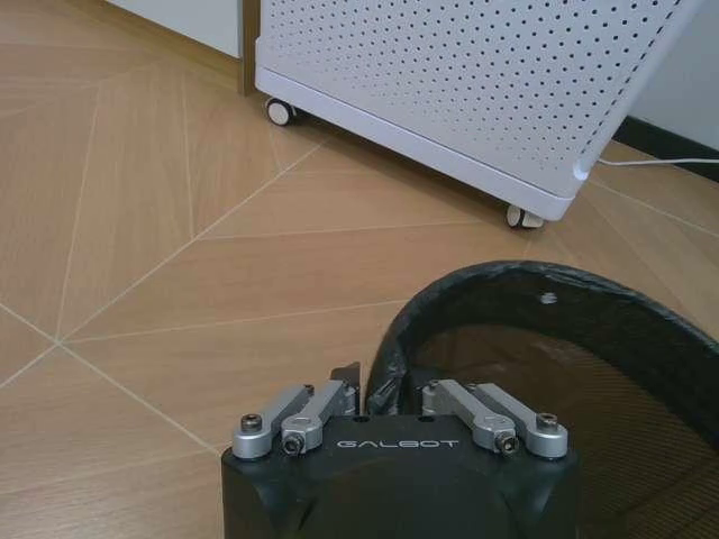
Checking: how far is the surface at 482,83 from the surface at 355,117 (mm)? Roughly 179 mm
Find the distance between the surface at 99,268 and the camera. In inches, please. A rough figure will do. Roughly 16 in
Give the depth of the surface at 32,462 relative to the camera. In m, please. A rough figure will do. Roughly 0.29 m
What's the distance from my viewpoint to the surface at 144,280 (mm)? Roughly 410 mm
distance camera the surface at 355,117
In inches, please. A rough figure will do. Roughly 22 in
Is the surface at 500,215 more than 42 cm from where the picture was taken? Yep
